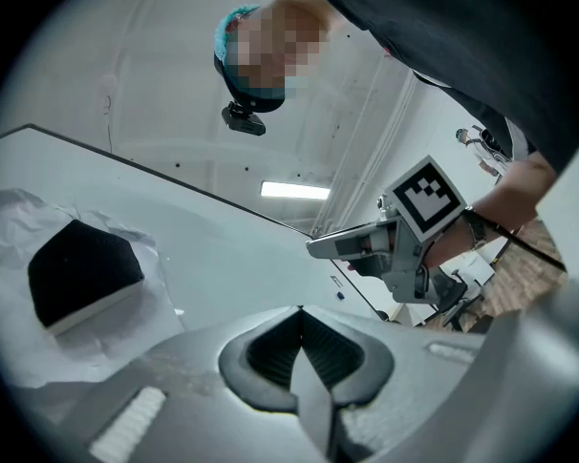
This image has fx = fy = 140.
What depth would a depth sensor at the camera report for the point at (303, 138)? 7.9 feet
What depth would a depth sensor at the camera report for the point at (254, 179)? 8.2 feet
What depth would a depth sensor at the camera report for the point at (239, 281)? 0.8 feet
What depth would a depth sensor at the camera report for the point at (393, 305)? 7.8 feet
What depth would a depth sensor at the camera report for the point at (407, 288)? 0.4 feet
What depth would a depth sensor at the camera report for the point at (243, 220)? 1.4 feet
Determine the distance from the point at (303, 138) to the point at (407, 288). 9.6 feet
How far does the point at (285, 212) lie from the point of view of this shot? 10.5 feet
